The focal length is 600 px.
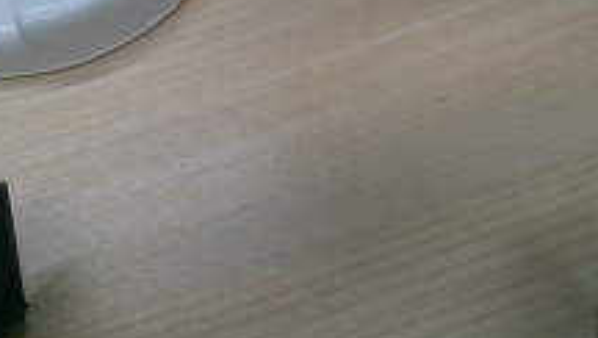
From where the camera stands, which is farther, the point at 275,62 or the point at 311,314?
the point at 275,62

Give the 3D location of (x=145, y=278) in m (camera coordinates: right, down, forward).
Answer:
(-0.026, 0.019, 0.100)

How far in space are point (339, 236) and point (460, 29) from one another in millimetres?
53

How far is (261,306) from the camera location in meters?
0.100

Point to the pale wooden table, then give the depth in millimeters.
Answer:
(391,123), 116 millimeters

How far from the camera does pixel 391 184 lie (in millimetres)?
111

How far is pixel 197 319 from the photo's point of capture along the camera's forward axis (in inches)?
3.85

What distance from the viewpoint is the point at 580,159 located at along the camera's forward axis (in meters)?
0.115

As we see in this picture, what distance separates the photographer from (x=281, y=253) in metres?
0.104

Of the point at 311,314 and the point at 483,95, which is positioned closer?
the point at 311,314

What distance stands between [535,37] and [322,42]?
44mm

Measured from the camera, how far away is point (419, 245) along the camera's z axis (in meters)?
0.106

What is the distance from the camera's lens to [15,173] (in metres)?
0.107

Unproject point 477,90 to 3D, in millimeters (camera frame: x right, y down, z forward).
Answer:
(35, -15, 121)

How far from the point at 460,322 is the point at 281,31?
0.066m

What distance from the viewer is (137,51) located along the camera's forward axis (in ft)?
0.394
